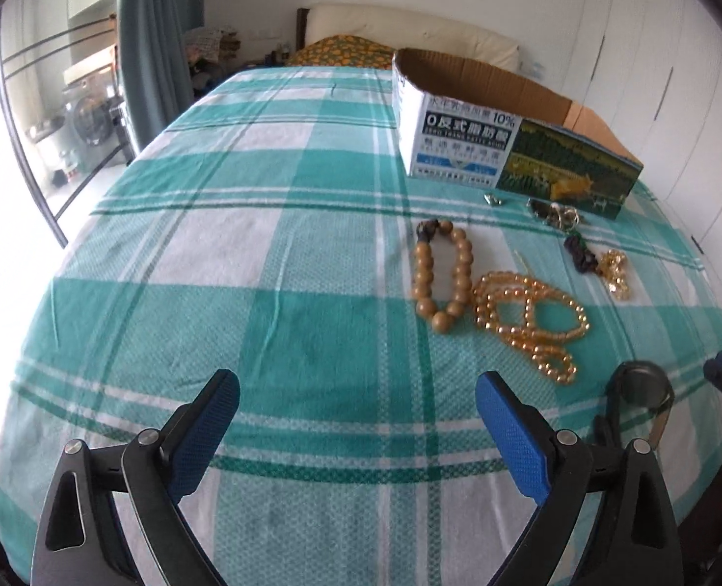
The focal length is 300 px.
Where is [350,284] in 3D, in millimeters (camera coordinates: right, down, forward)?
(-6, -5, 174)

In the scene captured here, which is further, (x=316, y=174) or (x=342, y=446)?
(x=316, y=174)

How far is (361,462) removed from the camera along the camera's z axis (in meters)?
0.116

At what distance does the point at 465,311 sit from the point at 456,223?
8.4cm

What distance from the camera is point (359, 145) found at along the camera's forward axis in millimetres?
287

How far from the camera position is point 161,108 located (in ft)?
3.733

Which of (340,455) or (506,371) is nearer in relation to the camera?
(340,455)

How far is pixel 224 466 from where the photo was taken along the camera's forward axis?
10.6 cm

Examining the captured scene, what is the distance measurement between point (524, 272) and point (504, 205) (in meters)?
0.084

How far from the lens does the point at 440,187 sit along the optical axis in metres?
0.251

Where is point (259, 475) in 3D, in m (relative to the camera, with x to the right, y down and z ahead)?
(-0.042, 0.078, 0.106)

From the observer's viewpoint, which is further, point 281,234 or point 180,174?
point 180,174

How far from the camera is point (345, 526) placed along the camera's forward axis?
97 mm

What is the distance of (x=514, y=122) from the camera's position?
20.0 cm

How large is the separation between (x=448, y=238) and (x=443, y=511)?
0.171 m

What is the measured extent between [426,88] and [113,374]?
0.456 meters

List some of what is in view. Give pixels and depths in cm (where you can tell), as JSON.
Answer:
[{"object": "cardboard box", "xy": [521, 136], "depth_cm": 21.0}, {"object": "golden bead string", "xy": [530, 320]}, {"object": "wooden bead bracelet", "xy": [440, 271]}]

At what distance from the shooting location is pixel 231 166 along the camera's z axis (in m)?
0.247
